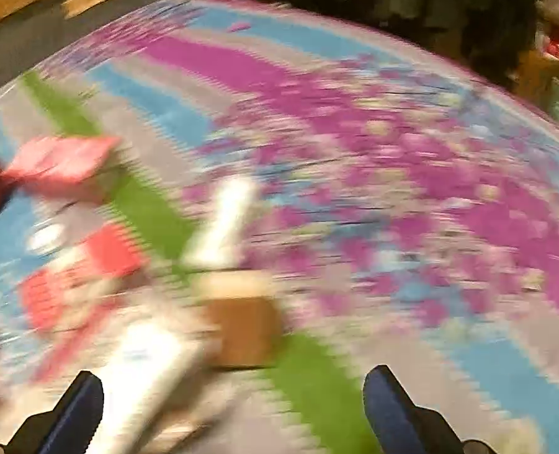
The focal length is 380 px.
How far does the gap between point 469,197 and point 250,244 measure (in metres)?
0.177

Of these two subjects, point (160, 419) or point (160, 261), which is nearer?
point (160, 419)

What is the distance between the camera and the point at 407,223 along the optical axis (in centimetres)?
26.5

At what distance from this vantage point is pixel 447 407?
0.180m

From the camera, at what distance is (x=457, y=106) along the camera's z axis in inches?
13.96

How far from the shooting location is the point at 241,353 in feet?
0.631

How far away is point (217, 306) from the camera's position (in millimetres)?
180

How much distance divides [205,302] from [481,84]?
1.331 ft

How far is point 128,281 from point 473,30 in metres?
1.473

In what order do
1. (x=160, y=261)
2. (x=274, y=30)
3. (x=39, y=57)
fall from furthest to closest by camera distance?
(x=39, y=57), (x=274, y=30), (x=160, y=261)

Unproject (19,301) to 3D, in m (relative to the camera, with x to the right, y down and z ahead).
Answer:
(-0.204, 0.054, 0.245)

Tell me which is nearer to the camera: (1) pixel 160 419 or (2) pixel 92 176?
(1) pixel 160 419

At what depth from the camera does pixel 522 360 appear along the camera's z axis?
193 mm

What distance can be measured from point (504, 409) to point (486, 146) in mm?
236

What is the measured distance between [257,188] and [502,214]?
19.7 cm

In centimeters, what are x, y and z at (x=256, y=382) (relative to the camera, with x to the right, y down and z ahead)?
(-1.2, 8.6, 19.9)

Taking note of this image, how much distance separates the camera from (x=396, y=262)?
0.245 m

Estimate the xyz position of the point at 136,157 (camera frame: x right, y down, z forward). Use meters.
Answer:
(-0.137, -0.070, 0.349)

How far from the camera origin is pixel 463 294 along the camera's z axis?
226 millimetres

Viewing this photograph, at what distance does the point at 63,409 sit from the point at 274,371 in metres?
0.141

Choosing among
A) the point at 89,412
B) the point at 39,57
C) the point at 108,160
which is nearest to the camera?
the point at 89,412

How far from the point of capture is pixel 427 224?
263 mm

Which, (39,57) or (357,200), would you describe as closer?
(357,200)
